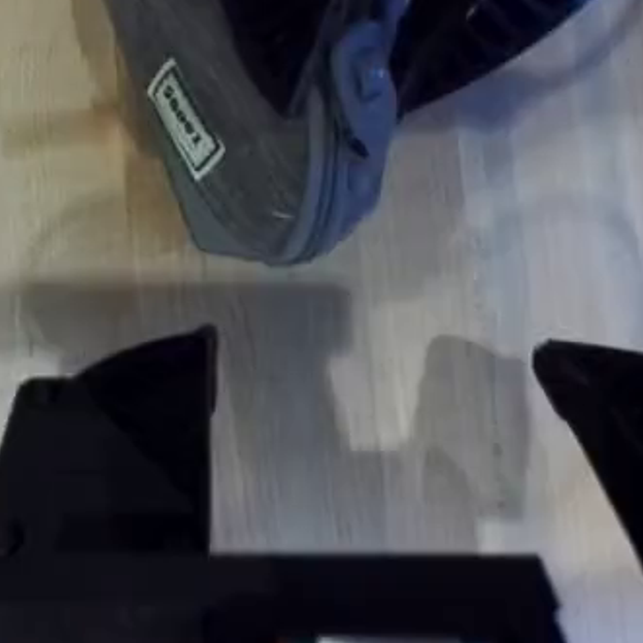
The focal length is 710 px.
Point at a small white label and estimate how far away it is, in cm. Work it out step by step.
Pixel: (201, 148)
Endpoints: (158, 75), (213, 168)
Span in pixels = √((213 - 158)² + (168 - 75)²) = 108 px
Actual span ≈ 3.8 cm
Distance = focal length · actual span / span in pixels = 710 · 3.8 / 108 = 25.0 cm
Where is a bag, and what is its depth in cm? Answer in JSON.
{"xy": [284, 51], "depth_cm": 19.7}
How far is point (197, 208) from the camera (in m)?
0.26
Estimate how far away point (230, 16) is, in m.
0.21
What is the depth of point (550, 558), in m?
0.28
